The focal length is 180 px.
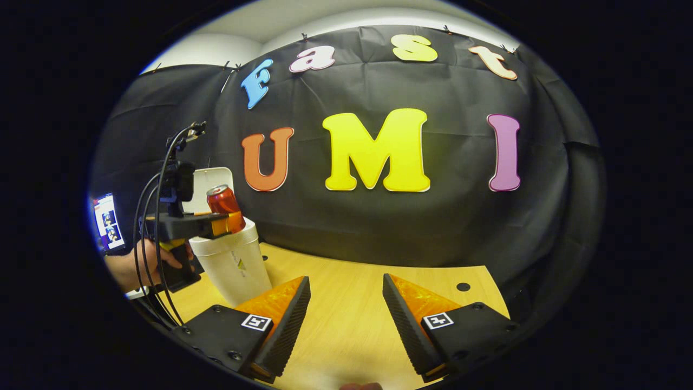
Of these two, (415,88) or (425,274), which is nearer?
(415,88)

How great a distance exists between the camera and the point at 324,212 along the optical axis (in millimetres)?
652

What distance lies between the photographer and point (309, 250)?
74.1 cm

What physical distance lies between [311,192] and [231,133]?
0.607 m

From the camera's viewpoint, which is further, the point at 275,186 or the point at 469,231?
the point at 275,186

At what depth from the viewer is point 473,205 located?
1.549 ft

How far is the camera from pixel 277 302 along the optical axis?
0.094 m

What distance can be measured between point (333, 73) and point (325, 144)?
14.55 inches

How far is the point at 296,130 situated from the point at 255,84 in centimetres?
48.1

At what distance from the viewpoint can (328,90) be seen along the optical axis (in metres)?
0.555

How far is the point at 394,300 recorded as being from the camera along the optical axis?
0.105m

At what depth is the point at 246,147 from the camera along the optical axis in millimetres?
702

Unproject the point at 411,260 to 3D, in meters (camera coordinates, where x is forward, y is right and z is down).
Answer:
(0.619, 0.254, 0.274)

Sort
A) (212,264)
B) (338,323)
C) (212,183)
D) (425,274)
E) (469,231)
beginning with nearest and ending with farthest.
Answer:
(212,264), (338,323), (212,183), (469,231), (425,274)

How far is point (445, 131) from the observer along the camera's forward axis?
0.451 meters

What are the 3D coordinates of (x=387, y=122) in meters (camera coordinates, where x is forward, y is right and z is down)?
(0.506, 0.131, -0.290)

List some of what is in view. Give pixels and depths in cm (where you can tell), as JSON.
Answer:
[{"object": "wooden table", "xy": [346, 324], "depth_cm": 35.7}, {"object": "screen", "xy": [109, 219]}]

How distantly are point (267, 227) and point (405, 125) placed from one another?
762 millimetres
